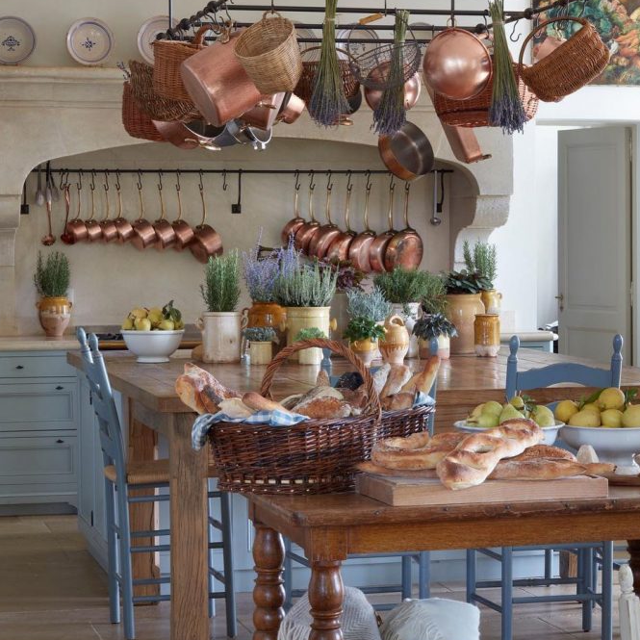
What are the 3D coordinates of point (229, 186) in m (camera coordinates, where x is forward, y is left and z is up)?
(8.00, 0.50, 0.75)

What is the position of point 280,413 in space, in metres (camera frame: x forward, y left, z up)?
(2.85, 0.08, -0.18)

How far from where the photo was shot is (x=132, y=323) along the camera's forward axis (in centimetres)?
577

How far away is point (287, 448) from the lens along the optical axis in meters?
2.84

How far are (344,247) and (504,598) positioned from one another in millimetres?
3701

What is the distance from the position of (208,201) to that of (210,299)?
2430 millimetres

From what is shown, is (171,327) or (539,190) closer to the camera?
(171,327)

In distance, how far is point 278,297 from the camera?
5.74 m

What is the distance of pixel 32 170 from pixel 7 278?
59 centimetres

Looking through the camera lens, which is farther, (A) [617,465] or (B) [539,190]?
(B) [539,190]

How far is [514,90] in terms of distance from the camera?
13.3ft

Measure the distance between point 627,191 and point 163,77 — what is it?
525 cm

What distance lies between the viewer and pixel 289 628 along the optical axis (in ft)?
10.5

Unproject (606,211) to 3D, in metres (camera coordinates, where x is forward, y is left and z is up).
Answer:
(9.10, -1.82, 0.69)

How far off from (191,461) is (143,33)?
135 inches

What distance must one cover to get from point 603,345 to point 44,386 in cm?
381

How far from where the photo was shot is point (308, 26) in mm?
4196

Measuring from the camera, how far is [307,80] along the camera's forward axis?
4.41 metres

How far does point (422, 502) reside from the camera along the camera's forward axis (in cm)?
269

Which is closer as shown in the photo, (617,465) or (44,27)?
(617,465)

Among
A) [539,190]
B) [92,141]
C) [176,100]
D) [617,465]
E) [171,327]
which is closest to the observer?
[617,465]

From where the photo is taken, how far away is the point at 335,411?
2954mm

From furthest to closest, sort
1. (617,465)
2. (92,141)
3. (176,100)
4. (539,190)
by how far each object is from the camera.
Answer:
(539,190)
(92,141)
(176,100)
(617,465)
